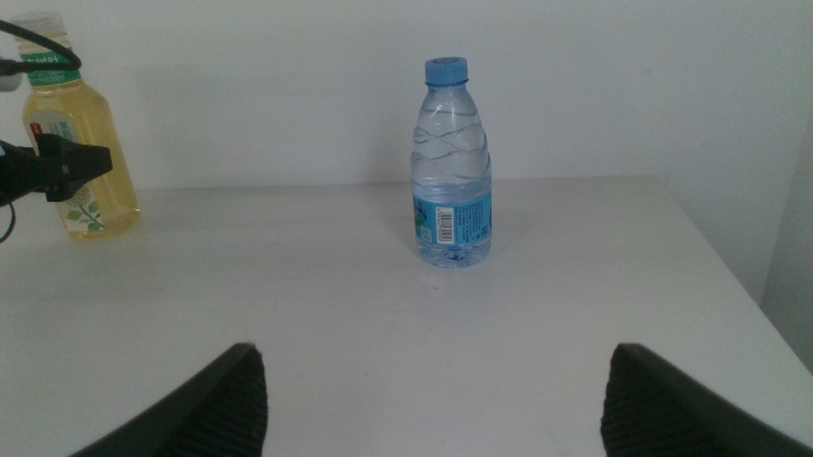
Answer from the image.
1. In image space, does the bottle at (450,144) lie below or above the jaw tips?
above
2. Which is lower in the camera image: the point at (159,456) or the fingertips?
the point at (159,456)
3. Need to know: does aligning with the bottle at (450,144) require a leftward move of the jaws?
no
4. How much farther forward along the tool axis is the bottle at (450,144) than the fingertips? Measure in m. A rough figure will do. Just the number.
0.34
